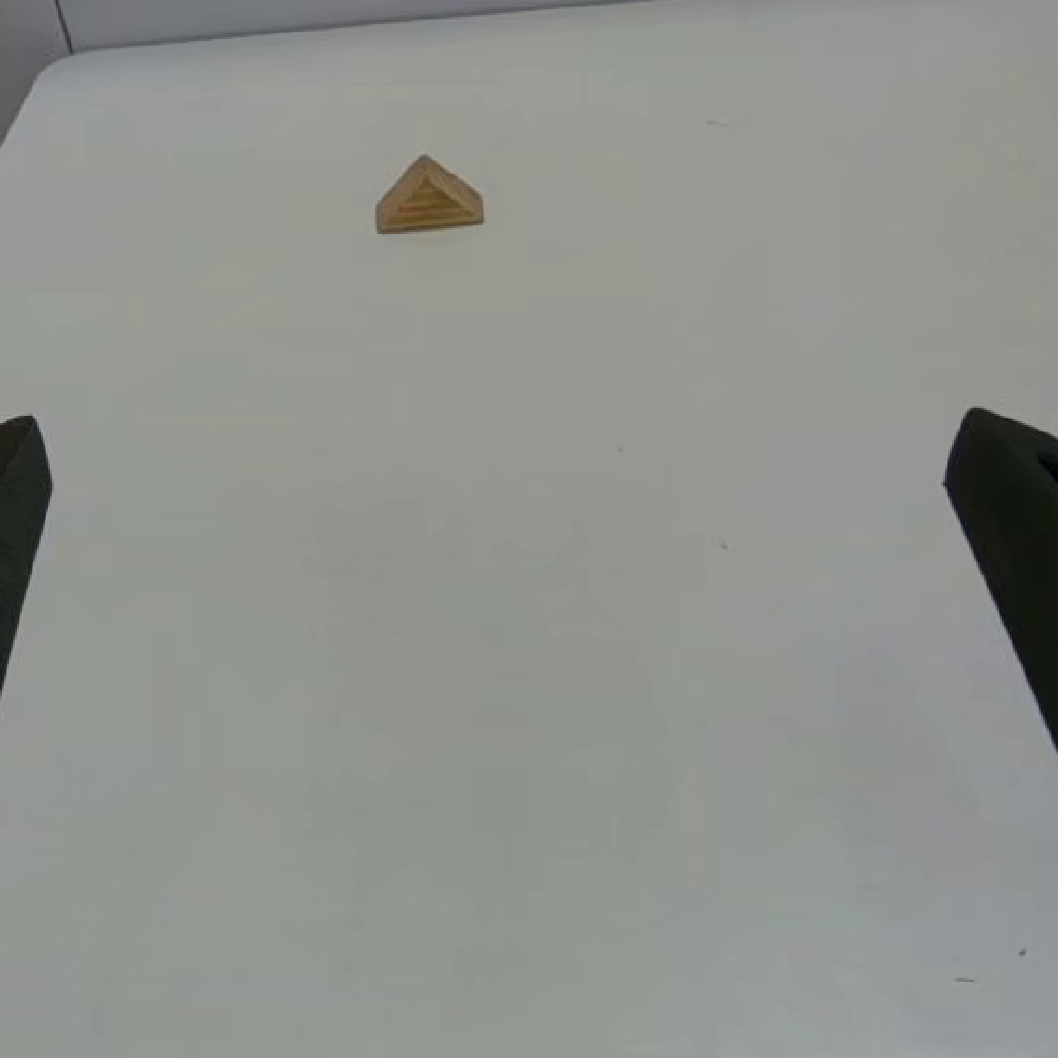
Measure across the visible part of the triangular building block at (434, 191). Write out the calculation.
Actual span ≈ 4.0 cm
Endpoints: (383, 197), (474, 187)
Span in pixels = √((474 − 383)² + (197 − 187)²) = 92 px
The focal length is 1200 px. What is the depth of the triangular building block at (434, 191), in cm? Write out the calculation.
Depth = focal length × actual span ÷ span in pixels = 1200 × 4.0 ÷ 92 = 52.2 cm
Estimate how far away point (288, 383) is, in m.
0.465
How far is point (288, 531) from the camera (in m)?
0.407
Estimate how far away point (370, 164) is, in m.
0.581
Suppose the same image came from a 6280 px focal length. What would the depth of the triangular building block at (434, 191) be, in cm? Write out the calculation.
Depth = focal length × actual span ÷ span in pixels = 6280 × 4.0 ÷ 92 = 273.0 cm
